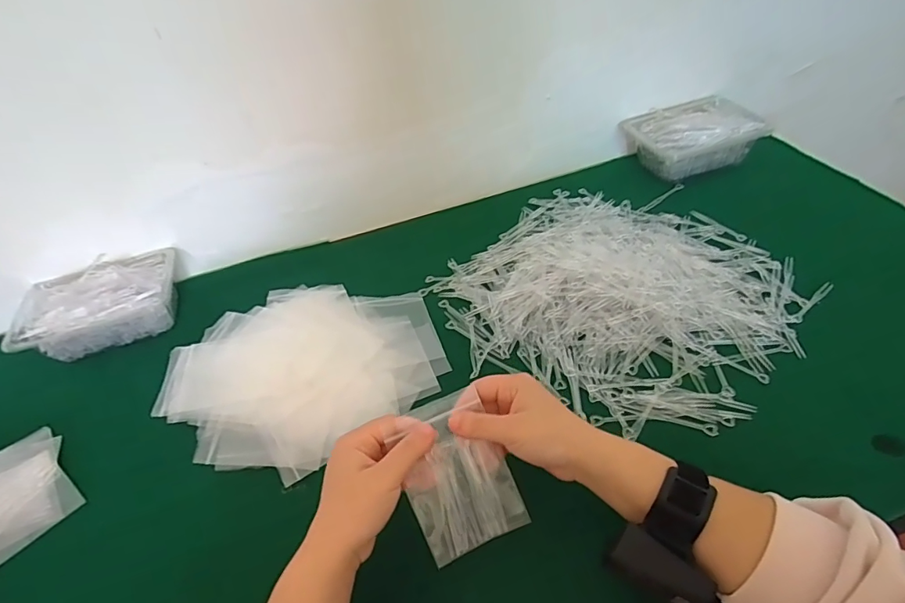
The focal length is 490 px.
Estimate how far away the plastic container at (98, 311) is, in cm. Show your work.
Edges: (1, 344), (175, 290)
True size ≈ 22.8 cm
Apparent size = √((175 - 1)² + (344 - 290)²) = 182 px
Distance = focal length · true size / apparent size = 490 · 22.8 / 182 = 61.4 cm
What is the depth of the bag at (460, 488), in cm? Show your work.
Edges: (425, 404), (484, 543)
True size ≈ 12.0 cm
Apparent size = √((484 - 425)² + (543 - 404)²) = 151 px
Distance = focal length · true size / apparent size = 490 · 12.0 / 151 = 38.9 cm
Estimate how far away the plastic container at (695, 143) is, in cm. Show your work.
Edges: (639, 158), (764, 120)
True size ≈ 19.6 cm
Apparent size = √((764 - 639)² + (158 - 120)²) = 131 px
Distance = focal length · true size / apparent size = 490 · 19.6 / 131 = 73.3 cm
